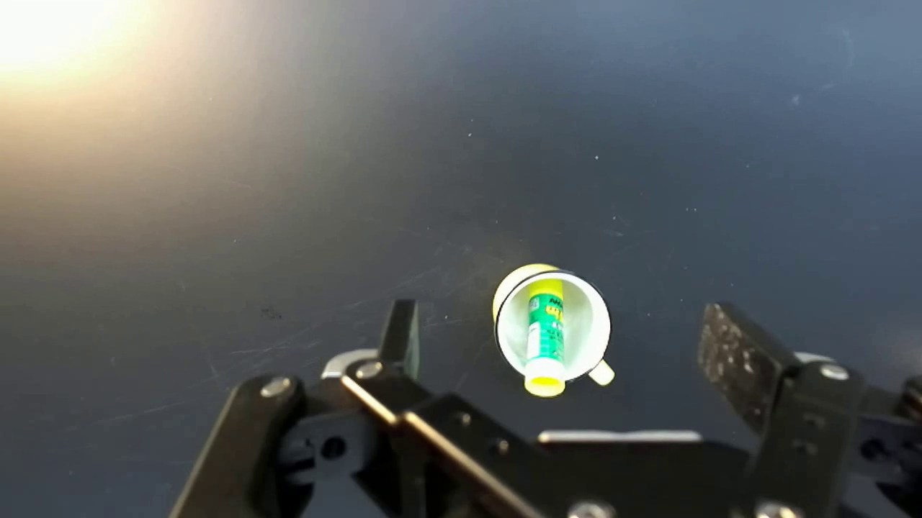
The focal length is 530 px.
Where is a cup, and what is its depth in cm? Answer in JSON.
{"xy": [587, 321], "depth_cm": 45.0}
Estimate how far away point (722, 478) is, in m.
0.087
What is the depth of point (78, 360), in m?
0.507
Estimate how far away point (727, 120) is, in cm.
49.7
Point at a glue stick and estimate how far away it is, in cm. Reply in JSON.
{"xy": [545, 373], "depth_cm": 40.3}
